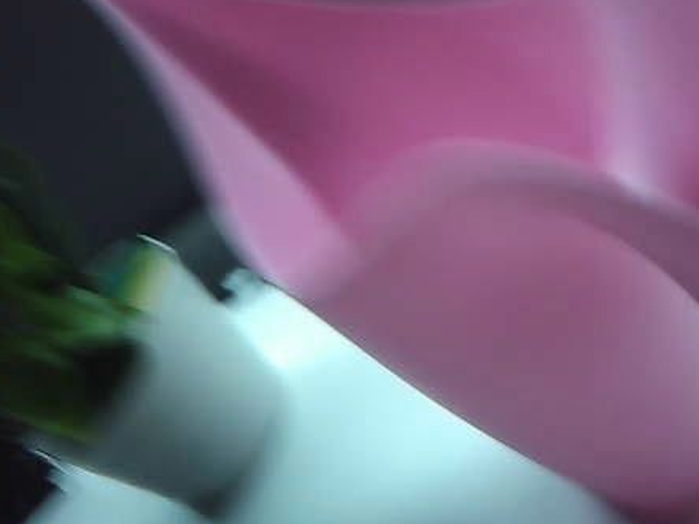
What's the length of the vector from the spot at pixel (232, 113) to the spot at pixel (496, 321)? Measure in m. Around 0.153 meters.
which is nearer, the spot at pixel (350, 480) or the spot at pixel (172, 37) The spot at pixel (172, 37).
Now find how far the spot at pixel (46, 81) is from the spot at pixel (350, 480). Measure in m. Around 0.480 meters.
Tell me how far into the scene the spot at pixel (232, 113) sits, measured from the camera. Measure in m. Around 0.294 meters.
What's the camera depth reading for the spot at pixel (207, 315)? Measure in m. Around 0.484 meters.
